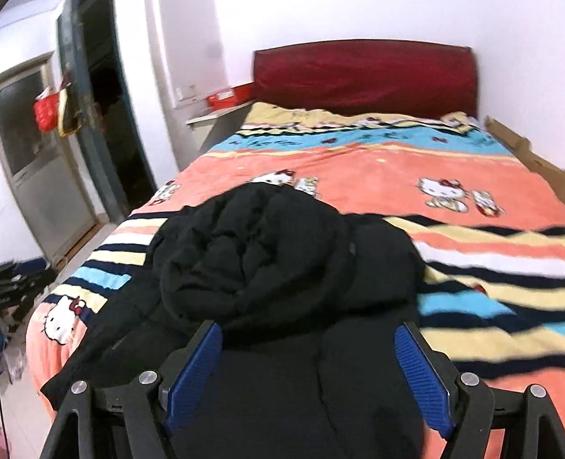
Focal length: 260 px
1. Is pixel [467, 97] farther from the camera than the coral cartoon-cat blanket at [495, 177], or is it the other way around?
When pixel [467, 97] and the coral cartoon-cat blanket at [495, 177] are compared by camera distance, the farther is pixel [467, 97].
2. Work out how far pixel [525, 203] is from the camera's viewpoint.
The depth of pixel [525, 203] is 50.6 centimetres.
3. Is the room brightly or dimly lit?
Brightly lit
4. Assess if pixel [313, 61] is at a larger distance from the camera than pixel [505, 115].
Yes.
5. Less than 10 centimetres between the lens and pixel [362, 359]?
No.
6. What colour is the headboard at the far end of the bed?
Dark red
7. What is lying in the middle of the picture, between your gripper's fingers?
It is a dark, crumpled piece of fabric that looks like a garment.
